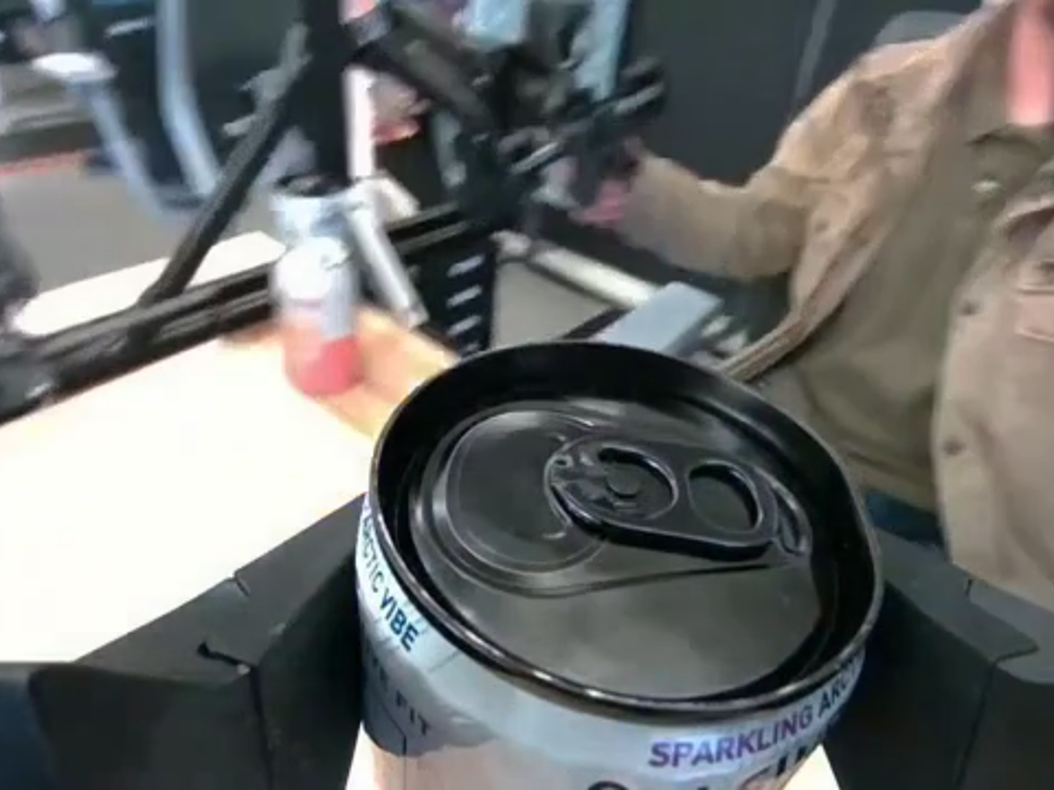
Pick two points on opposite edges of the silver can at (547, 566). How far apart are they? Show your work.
Real size ≈ 5.7 cm
Endpoints: (356, 566), (879, 566)
Size in pixels = 879 − 356 = 523 px
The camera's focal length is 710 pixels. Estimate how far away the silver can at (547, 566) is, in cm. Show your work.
Depth = focal length × real size ÷ size in pixels = 710 × 5.7 ÷ 523 = 7.7 cm
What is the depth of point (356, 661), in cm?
8.5
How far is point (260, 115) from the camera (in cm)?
64.7
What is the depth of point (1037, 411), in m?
0.684
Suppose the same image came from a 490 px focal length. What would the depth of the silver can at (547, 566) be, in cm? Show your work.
Depth = focal length × real size ÷ size in pixels = 490 × 5.7 ÷ 523 = 5.3 cm
